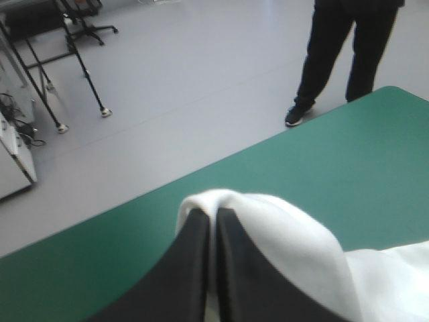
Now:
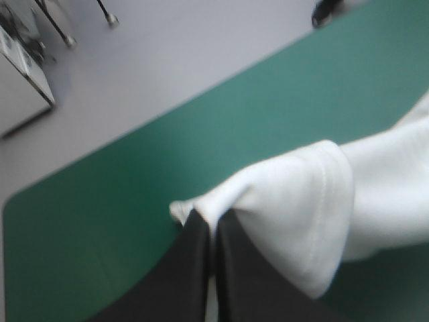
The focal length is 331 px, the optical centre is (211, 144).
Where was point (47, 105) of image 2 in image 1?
[28, 183]
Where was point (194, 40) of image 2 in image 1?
[179, 133]
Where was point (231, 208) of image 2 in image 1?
moved
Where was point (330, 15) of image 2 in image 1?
[301, 118]
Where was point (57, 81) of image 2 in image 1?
[43, 163]
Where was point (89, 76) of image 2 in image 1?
[76, 159]
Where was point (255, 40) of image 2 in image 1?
[234, 136]
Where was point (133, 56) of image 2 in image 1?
[120, 144]
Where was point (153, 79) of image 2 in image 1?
[137, 165]
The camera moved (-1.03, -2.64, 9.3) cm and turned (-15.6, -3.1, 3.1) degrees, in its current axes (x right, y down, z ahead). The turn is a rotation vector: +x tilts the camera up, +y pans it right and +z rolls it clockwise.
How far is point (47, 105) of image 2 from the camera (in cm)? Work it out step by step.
Same point in image 1: (28, 183)
Lens distortion: small
Corrected for the turn = (28, 183) rotated by (15.6, 3.1, -3.1) degrees = (50, 102)
Disparity in x = 50 − 47 = 3 px, too small to triangulate
Estimated depth ≈ 221.6 cm
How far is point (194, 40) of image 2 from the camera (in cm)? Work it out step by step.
Same point in image 1: (179, 133)
Lens distortion: small
Corrected for the turn = (179, 133) rotated by (15.6, 3.1, -3.1) degrees = (193, 41)
Disparity in x = 193 − 194 = -1 px, too small to triangulate
Estimated depth ≈ 227.6 cm
